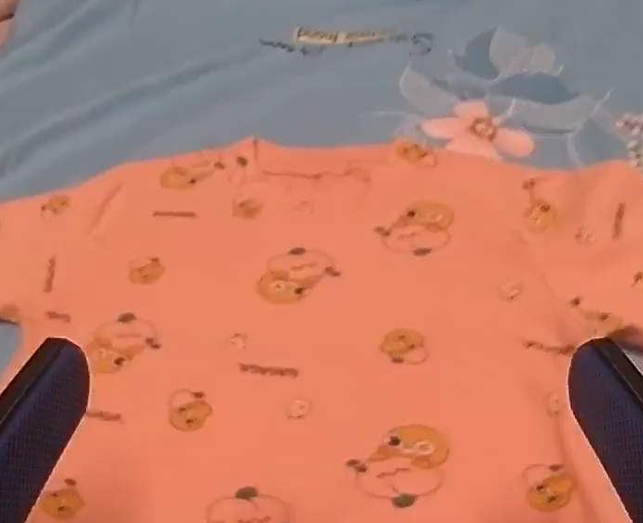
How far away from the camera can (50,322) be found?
345 mm

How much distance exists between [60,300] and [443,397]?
9.83 inches

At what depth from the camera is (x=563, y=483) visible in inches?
9.59

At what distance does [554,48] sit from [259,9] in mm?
320

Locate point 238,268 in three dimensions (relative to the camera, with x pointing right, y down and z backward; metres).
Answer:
(-0.053, 0.005, -0.365)

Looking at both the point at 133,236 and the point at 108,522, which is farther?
the point at 133,236

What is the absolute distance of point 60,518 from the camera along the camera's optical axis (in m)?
0.259

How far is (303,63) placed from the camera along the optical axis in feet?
1.715

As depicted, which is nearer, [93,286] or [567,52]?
[93,286]

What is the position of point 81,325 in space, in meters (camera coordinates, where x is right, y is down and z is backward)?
(-0.152, 0.044, -0.345)

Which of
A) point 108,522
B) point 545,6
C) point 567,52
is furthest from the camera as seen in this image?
point 545,6

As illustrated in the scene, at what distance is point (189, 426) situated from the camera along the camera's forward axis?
294 mm

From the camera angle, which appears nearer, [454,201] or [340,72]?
[454,201]

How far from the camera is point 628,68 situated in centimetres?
44.2

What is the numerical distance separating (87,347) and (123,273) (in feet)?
0.198

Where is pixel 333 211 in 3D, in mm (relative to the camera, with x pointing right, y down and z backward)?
(8, -34, -384)

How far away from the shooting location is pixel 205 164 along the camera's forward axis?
43.8cm

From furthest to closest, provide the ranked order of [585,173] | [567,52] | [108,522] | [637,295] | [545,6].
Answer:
[545,6] → [567,52] → [585,173] → [637,295] → [108,522]

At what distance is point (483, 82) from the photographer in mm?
466

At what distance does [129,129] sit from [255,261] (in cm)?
21.1

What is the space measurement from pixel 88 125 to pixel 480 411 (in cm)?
41.8

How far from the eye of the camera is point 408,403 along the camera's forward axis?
0.288 metres

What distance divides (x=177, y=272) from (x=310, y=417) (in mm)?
137
